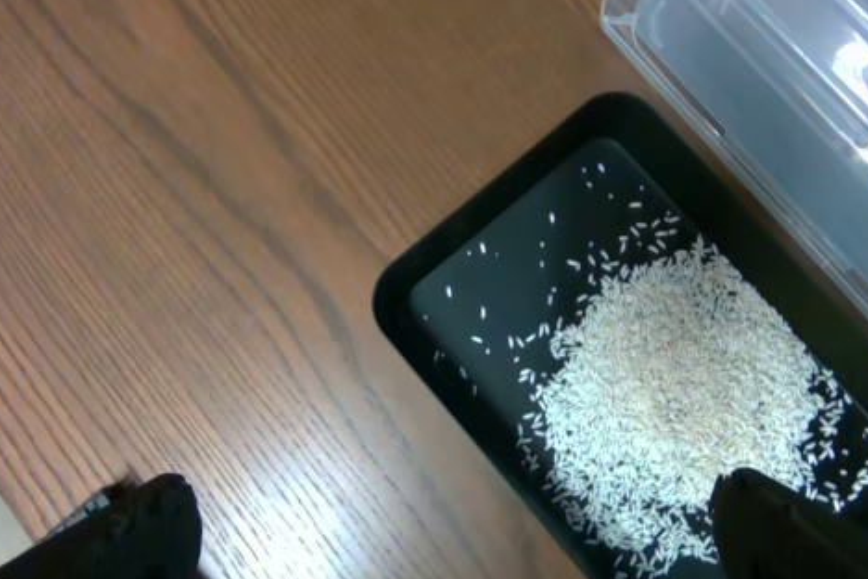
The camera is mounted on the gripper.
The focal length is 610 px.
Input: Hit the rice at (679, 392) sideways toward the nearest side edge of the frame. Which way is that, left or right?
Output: Right
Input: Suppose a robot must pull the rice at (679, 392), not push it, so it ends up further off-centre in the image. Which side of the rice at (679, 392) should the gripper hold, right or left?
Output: Right
